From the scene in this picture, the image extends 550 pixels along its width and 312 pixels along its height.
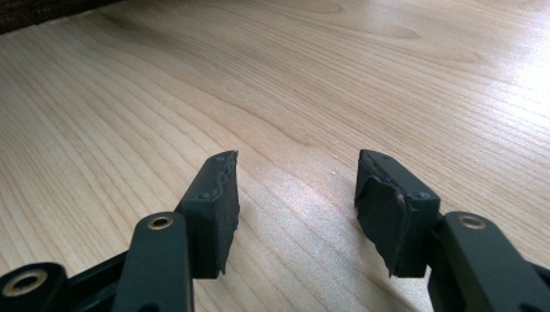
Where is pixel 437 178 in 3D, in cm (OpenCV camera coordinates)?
(8.7, 1.2, 15.0)

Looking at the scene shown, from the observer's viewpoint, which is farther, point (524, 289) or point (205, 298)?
point (205, 298)

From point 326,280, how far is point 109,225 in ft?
0.37

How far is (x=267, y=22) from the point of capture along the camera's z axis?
27.5cm

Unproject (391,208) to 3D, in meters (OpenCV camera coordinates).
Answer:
(0.032, 0.015, 0.077)

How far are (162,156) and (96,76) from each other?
125 mm

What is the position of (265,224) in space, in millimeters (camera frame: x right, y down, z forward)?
(-5, 34, 139)

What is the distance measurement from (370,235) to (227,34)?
0.24 meters

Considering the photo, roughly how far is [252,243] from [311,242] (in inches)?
1.10

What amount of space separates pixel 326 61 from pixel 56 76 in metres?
0.23

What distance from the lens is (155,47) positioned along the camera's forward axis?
10.29 inches

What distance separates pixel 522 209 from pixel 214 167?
14.7 centimetres

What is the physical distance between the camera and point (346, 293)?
0.12 meters

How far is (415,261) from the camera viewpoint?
7.5 centimetres

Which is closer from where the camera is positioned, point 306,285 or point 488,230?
point 488,230

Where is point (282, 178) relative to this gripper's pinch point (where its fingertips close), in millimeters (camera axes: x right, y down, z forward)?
(-5, 6, 43)

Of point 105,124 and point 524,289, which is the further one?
point 105,124

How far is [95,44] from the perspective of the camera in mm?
274

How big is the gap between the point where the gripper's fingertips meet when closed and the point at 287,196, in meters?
0.04

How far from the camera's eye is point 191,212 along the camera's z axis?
0.07 meters

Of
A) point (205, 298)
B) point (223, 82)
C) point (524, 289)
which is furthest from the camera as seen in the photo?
point (223, 82)

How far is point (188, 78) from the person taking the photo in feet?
0.74

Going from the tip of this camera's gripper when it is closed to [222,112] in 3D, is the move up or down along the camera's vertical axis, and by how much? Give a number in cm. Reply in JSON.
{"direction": "up", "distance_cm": 3.6}

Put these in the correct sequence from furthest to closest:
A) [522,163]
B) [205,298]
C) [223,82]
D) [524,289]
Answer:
[223,82]
[522,163]
[205,298]
[524,289]

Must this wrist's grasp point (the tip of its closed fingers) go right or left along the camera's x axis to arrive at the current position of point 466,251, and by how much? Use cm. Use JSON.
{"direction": "right", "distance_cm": 2.9}

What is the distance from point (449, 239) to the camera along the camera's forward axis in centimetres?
6.2

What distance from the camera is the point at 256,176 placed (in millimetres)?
158
